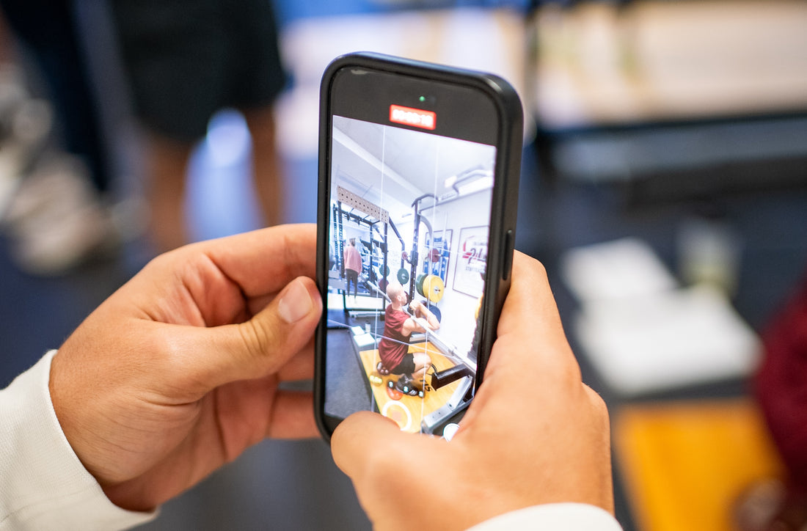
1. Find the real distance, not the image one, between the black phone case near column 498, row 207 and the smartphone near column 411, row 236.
Approx. 1.5 inches.
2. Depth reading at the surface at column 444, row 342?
Approx. 13.6 inches.
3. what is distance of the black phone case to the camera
Approx. 12.5 inches.
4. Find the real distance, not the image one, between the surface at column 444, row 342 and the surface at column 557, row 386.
Approx. 2.1 inches.
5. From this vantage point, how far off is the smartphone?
Approx. 13.2 inches.
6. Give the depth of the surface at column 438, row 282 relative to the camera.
Approx. 13.3 inches.
